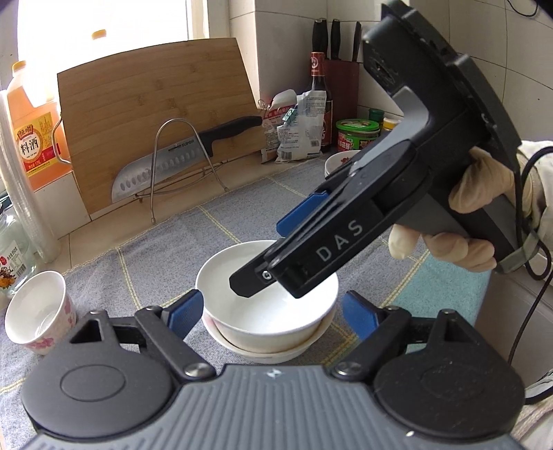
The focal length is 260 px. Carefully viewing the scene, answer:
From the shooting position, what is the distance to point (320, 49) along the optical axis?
504 millimetres

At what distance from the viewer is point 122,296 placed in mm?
267

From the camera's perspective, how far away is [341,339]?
22.3 cm

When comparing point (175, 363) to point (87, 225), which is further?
point (87, 225)

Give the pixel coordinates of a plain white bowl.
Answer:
[266, 305]

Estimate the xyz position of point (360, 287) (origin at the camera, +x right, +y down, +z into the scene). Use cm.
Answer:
(9.6, 6.2, 27.0)

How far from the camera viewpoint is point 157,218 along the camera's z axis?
1.284 feet

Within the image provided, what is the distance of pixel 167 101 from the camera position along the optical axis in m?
0.36

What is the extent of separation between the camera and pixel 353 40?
1.675 feet

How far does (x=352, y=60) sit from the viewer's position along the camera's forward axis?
0.52 metres

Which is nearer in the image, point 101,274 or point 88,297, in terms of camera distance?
point 88,297

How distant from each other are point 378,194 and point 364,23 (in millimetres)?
664

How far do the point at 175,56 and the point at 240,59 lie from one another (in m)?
0.13

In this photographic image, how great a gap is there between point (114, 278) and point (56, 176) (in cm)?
23.9

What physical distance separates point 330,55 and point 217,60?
33.1 centimetres

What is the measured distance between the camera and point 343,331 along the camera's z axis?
0.23 m

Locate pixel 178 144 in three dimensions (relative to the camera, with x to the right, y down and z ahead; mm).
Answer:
(-152, -139, 376)

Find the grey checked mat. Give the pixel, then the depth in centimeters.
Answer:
[145,270], 30.0 centimeters

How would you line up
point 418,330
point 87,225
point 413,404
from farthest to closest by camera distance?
point 87,225
point 418,330
point 413,404
